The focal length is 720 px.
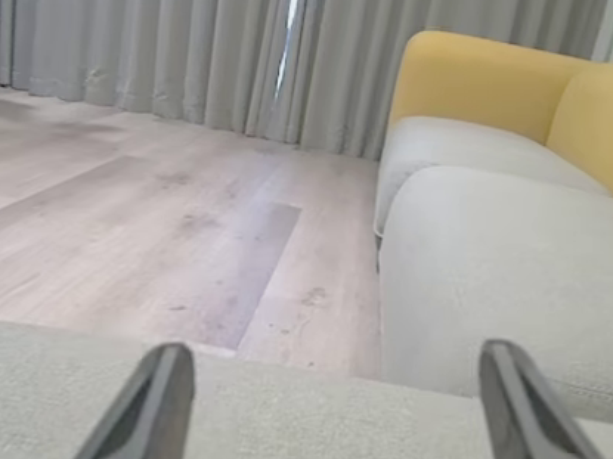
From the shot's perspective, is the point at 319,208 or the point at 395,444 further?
the point at 319,208

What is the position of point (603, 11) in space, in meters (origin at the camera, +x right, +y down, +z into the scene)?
(1.406, -1.029, 3.475)

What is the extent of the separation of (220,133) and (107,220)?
67.50 inches

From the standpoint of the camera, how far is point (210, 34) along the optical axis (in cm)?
366.1

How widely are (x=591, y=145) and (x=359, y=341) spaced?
119.2 centimetres

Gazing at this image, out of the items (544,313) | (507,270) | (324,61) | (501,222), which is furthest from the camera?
(324,61)

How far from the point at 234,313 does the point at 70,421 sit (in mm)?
1124

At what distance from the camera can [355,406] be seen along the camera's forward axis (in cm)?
41.5

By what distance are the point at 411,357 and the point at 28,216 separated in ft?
4.289

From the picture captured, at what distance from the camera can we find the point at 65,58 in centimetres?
371.9

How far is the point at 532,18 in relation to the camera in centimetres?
351.9

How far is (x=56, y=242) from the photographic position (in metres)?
1.685

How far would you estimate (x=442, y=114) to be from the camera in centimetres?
283.4

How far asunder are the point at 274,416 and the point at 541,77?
2.575 m

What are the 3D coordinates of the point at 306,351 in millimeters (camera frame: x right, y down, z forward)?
(1, 234, 1356)

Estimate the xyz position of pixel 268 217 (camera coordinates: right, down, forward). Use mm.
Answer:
(-115, -32, 2232)

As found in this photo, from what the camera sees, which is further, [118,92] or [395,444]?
[118,92]

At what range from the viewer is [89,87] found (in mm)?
3754

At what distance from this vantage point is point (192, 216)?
2.110 meters

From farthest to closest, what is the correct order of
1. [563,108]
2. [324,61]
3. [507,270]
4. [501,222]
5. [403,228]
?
1. [324,61]
2. [563,108]
3. [403,228]
4. [501,222]
5. [507,270]

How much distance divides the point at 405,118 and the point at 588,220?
1.673 metres

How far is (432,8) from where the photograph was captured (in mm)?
3546
